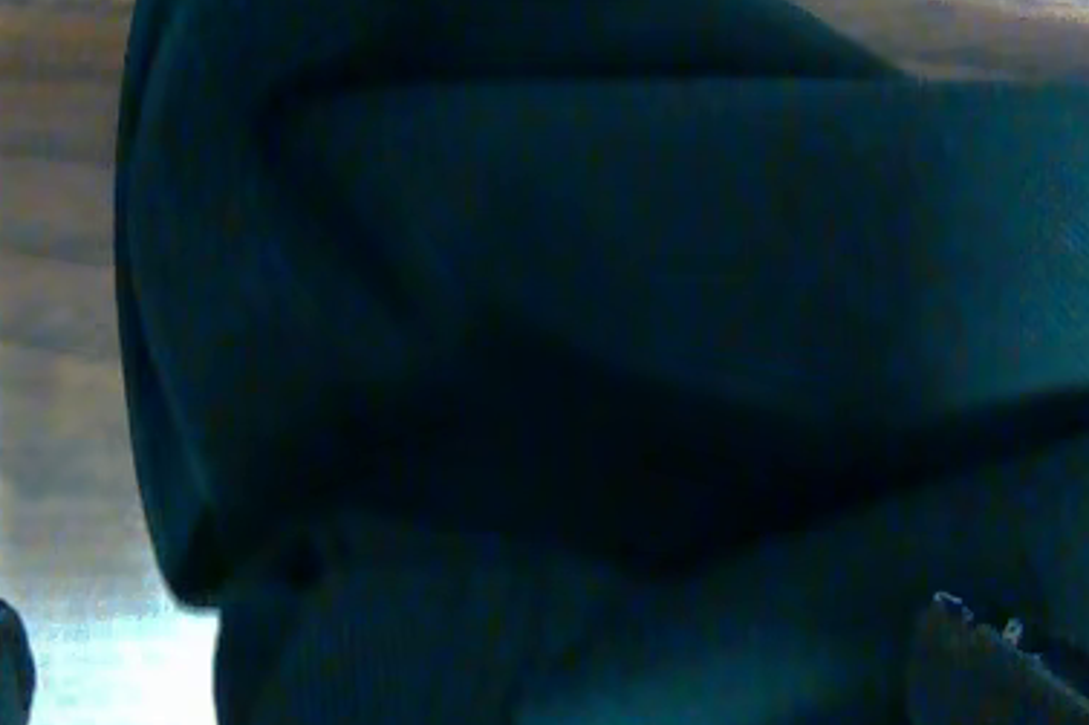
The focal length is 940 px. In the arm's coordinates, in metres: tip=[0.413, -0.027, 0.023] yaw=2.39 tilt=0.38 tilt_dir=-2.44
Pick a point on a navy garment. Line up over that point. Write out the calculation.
Navy garment: pixel (680, 339)
Spot straight below the gripper: (455, 566)
Error right in the image ≈ 0.028 m
Error up in the image ≈ 0.029 m
Image right, in the arm's axes = (cos(yaw), sin(yaw)) = (cos(2.39), sin(2.39)) = (-0.731, 0.683)
Image up, in the arm's axes = (-sin(yaw), cos(yaw)) = (-0.683, -0.731)
Move = error right * image right + error up * image up = 0.028 * (-0.731, 0.683) + 0.029 * (-0.683, -0.731) = (-0.040, -0.002) m
New position = tip + move = (0.413, -0.027) + (-0.040, -0.002) = (0.373, -0.029) m
Length of the move = sqrt((-0.040)^2 + (-0.002)^2) = 0.040 m
Lined up already (within 0.02 m)? 0.040 >= 0.02, so no
